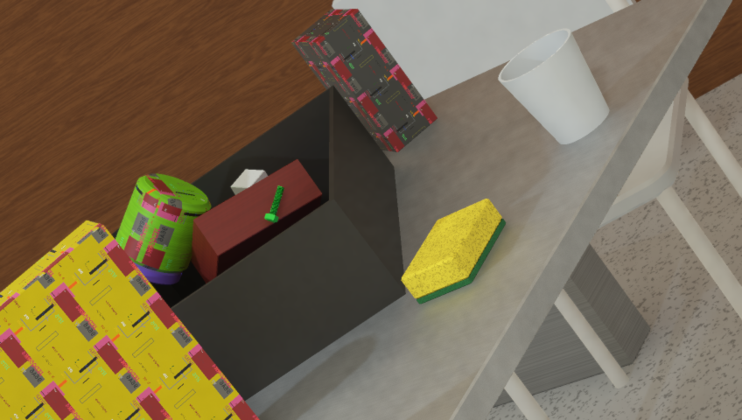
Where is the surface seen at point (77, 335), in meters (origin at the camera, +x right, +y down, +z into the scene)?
(-0.232, 0.099, 1.655)

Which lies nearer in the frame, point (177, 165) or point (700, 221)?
point (700, 221)

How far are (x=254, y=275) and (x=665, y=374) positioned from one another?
1.705 meters

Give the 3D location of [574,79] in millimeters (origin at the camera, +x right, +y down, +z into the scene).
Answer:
(201, -129, 2068)

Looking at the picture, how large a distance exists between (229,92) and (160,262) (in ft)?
8.342

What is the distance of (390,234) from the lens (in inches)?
84.63

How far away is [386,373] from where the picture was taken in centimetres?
189.5

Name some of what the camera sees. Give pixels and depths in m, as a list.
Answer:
- cup (556, 87): 2.063 m
- box (365, 77): 2.429 m

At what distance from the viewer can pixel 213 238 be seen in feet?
7.308

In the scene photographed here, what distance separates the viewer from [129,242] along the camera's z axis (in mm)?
2293

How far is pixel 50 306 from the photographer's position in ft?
5.400

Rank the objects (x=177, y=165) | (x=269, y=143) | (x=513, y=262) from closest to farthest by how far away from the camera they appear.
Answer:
(x=513, y=262), (x=269, y=143), (x=177, y=165)

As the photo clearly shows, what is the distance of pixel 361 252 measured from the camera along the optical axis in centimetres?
202.0

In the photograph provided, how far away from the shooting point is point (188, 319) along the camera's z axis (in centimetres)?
204.0

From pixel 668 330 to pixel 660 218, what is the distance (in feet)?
1.617

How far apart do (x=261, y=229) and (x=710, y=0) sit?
0.534 metres

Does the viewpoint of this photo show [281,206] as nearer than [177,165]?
Yes

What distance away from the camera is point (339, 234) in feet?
6.605
